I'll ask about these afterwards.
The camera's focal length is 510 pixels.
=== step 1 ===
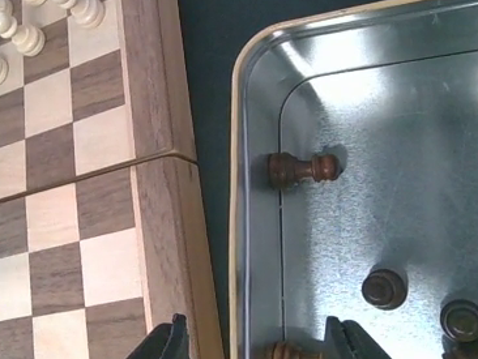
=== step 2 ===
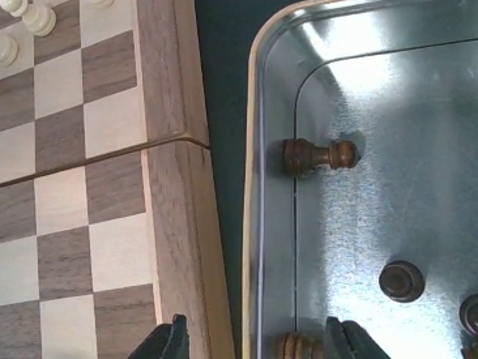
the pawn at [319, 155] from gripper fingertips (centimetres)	11.6
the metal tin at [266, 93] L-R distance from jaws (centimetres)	0.4 to the right
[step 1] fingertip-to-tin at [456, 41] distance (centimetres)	15.1
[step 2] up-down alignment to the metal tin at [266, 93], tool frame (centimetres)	1.8 up
